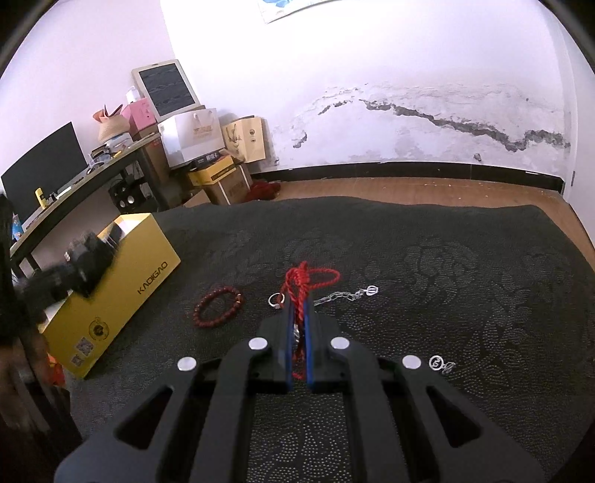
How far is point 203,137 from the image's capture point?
138.6 cm

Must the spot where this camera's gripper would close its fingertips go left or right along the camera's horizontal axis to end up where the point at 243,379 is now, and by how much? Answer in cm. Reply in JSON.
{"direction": "left", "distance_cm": 1.8}

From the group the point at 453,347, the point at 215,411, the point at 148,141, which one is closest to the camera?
the point at 215,411

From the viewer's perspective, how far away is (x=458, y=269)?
0.207 m

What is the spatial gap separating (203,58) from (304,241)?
6.450ft

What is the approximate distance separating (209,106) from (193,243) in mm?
1734

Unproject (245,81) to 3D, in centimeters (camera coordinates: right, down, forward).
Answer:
(-39.2, -119.4, 133.2)

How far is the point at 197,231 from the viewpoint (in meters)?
0.464

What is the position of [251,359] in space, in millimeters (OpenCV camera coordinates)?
(-16, 40, 70)

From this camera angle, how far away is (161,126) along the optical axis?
3.883 feet

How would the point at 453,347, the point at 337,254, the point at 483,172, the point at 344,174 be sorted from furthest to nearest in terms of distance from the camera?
the point at 344,174, the point at 483,172, the point at 337,254, the point at 453,347

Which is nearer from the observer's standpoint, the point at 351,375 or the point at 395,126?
the point at 351,375

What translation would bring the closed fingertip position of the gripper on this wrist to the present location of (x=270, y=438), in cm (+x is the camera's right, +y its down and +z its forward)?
(-2.4, 11.7, 0.2)

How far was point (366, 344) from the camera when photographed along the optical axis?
0.595 ft

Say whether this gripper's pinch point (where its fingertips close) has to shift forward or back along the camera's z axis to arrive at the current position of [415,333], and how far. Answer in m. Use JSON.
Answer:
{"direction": "forward", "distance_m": 0.044}

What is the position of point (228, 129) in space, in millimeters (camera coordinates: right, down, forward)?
(-538, -873, 1520)

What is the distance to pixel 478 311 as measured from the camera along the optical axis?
16.1 centimetres

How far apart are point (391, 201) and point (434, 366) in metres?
1.135

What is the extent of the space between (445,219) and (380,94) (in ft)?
3.934

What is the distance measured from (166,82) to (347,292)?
2.079 meters

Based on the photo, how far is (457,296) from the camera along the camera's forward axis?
0.184 m

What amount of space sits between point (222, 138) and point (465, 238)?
69.06 inches

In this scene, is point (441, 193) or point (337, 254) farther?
point (441, 193)

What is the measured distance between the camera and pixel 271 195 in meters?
1.594

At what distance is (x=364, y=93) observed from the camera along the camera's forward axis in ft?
3.650

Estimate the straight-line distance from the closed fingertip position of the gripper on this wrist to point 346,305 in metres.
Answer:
0.107

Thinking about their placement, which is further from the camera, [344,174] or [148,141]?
[344,174]
